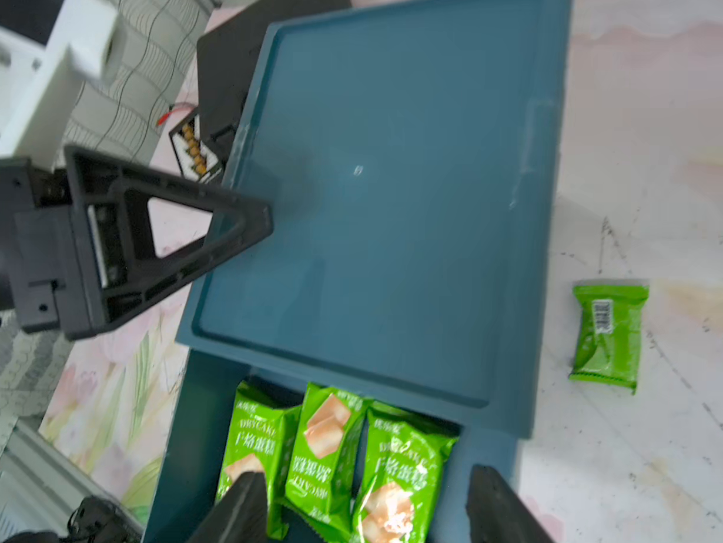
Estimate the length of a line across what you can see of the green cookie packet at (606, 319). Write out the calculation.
Real size: about 7.7 cm
Edges: (599, 382), (611, 284)
Size in pixels = sqrt((611 - 599)^2 + (382 - 284)^2) = 99 px
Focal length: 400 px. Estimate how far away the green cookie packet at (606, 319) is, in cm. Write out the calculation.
Distance = focal length * real size / size in pixels = 400 * 7.7 / 99 = 31.1 cm
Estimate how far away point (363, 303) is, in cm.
18.9
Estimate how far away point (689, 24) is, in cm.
38.0
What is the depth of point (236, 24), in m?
0.563
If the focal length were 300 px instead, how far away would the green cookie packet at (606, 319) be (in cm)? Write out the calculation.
Distance = focal length * real size / size in pixels = 300 * 7.7 / 99 = 23.3 cm
